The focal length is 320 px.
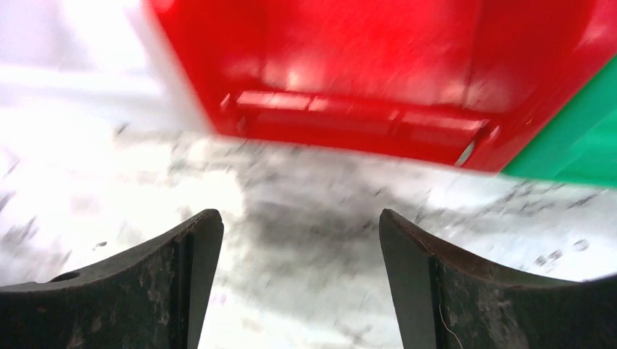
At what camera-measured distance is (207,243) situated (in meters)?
0.127

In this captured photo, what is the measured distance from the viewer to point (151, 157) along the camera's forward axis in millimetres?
182

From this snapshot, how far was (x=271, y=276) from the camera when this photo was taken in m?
0.184

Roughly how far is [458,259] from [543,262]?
109mm

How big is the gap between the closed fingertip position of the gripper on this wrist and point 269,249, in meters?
0.043

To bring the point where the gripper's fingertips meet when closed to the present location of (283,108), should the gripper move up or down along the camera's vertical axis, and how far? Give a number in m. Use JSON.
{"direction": "up", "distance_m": 0.046}

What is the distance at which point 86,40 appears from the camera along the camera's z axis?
0.176m

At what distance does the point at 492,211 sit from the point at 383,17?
110 mm

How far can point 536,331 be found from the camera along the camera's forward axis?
0.164ft

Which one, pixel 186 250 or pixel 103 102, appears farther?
pixel 103 102

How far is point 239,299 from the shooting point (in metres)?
0.190

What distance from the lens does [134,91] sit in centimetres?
17.7

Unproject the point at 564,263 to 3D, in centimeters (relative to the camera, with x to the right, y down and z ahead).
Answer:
(12.8, 4.4, 15.7)

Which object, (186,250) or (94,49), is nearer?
(186,250)

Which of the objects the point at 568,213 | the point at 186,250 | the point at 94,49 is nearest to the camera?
the point at 186,250

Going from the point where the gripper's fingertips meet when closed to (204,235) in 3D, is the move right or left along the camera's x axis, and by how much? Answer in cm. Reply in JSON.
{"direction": "left", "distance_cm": 3.6}

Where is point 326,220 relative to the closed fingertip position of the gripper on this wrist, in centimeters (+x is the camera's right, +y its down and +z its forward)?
(1.4, 0.5, 2.4)

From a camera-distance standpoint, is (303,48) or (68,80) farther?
(68,80)

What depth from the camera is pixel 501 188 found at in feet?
0.510

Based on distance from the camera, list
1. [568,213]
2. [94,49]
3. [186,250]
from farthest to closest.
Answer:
1. [94,49]
2. [568,213]
3. [186,250]

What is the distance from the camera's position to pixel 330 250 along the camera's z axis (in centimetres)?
17.5

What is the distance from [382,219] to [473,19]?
0.328 ft

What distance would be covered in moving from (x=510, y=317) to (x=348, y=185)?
0.118 m

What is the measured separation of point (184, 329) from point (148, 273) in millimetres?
34

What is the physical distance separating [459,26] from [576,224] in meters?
0.112

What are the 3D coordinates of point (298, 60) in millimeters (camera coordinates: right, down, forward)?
(-6, -58, 159)

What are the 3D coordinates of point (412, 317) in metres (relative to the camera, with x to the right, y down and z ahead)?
(0.033, 0.045, 0.101)
